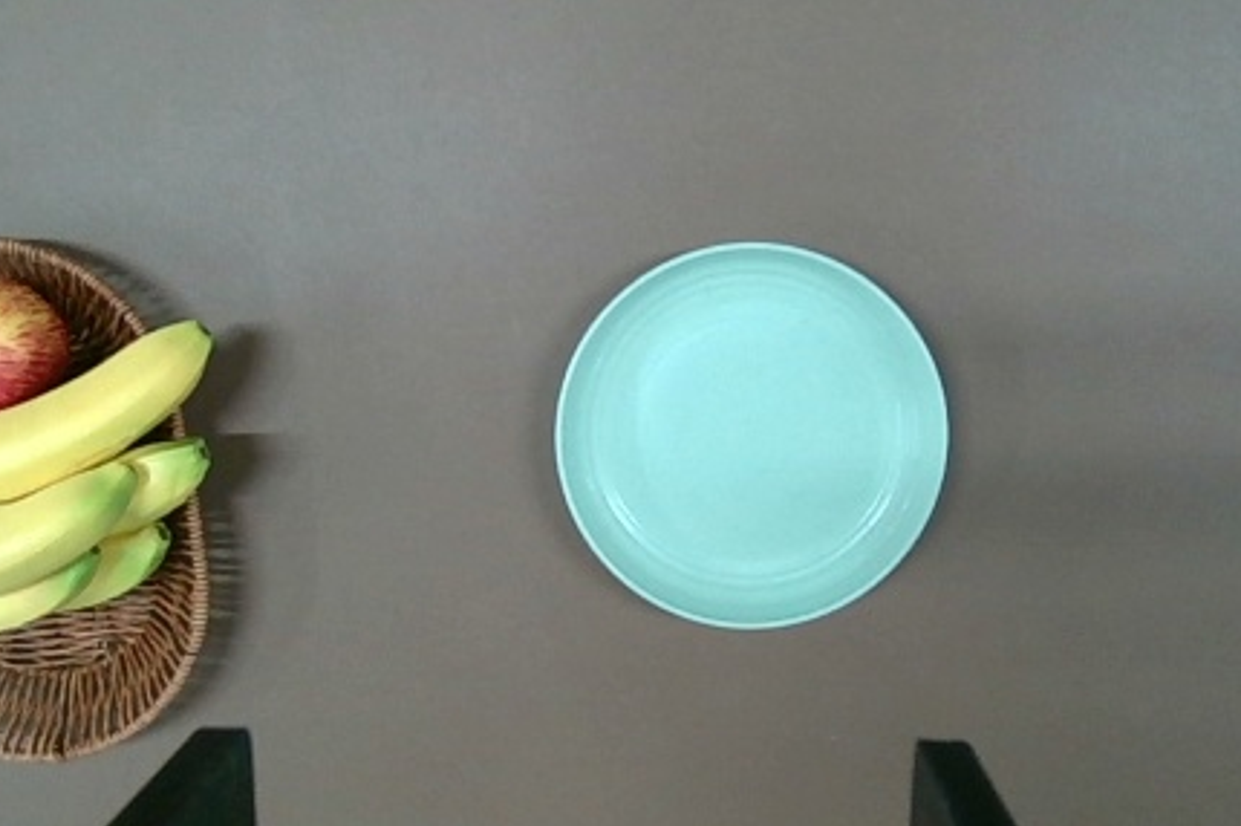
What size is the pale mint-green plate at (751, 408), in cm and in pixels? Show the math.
Real span ~ 19.8 cm
Edge pixels: (558, 436), (948, 436)
Apparent span = 948 - 558 = 390 px
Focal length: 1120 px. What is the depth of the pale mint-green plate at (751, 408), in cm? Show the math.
Distance from the camera = focal length * real span / apparent span = 1120 * 19.8 / 390 = 56.9 cm
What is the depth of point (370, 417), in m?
0.597
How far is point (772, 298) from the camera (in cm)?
57.8
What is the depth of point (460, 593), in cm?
60.8
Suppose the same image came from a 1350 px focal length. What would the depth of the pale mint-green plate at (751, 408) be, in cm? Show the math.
Distance from the camera = focal length * real span / apparent span = 1350 * 19.8 / 390 = 68.5 cm
